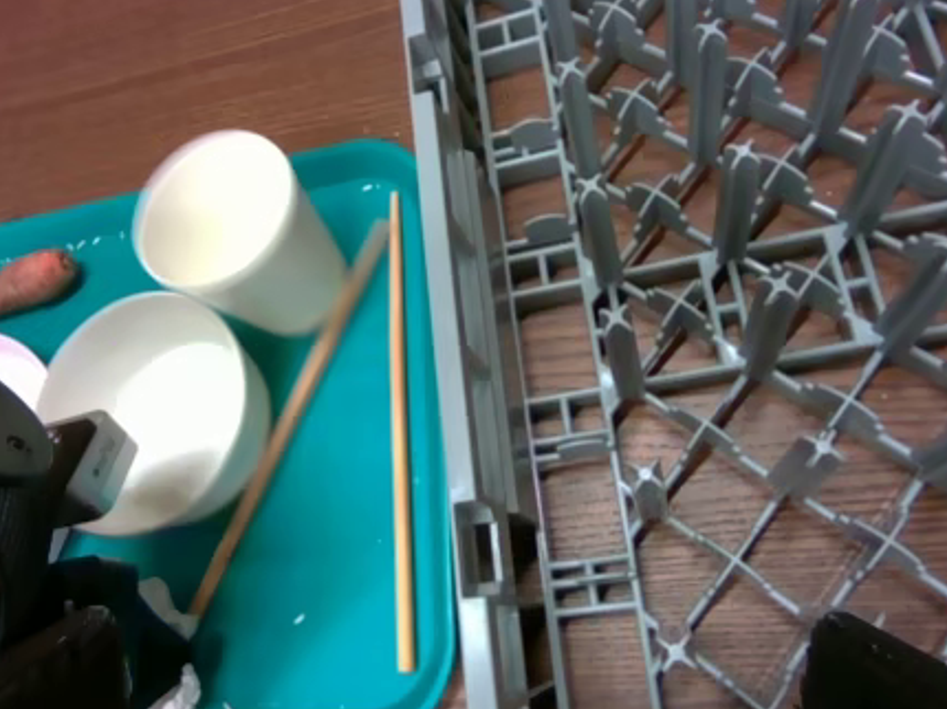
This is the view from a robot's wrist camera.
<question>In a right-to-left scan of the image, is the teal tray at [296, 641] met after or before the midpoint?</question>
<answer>after</answer>
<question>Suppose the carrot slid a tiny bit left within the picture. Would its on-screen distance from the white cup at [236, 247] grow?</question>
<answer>yes</answer>
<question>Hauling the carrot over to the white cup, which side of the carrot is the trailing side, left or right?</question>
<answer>left</answer>
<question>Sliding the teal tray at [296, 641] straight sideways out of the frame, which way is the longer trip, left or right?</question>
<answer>right</answer>
